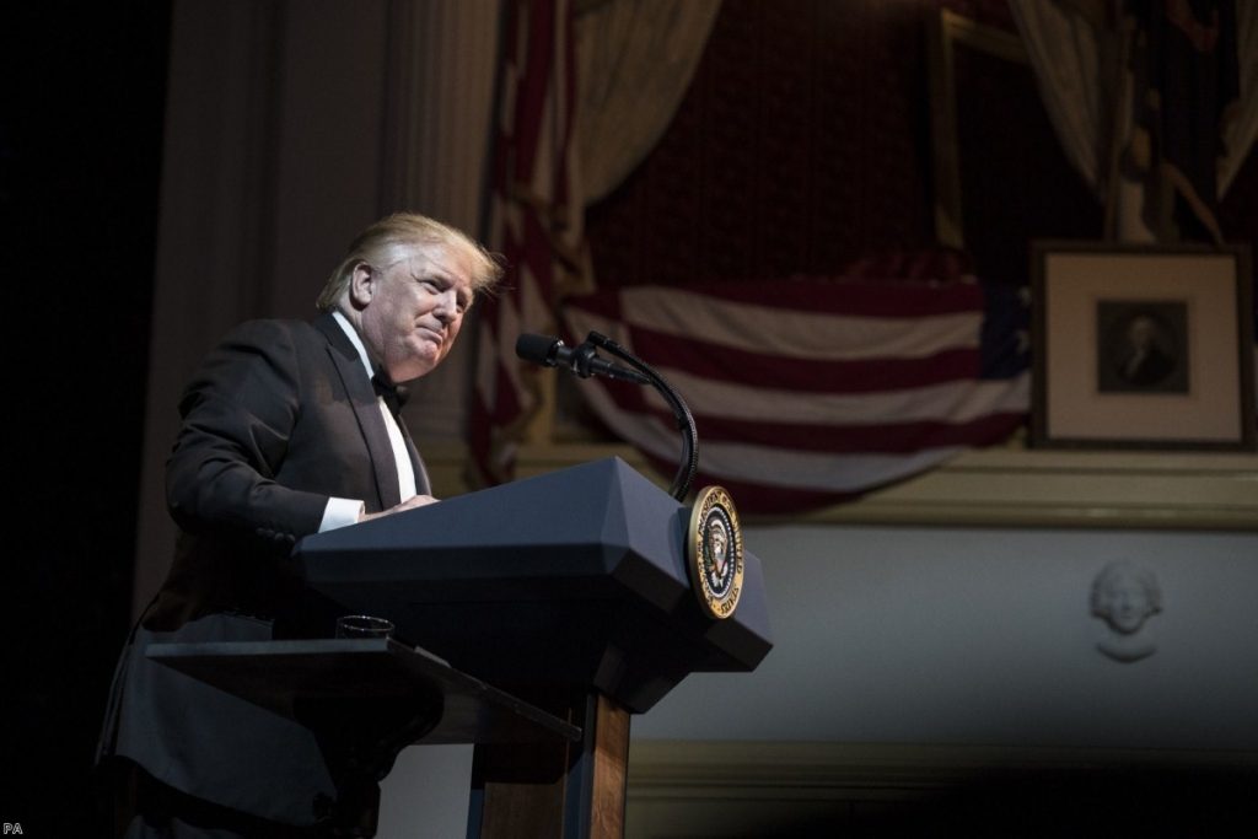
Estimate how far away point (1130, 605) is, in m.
9.789
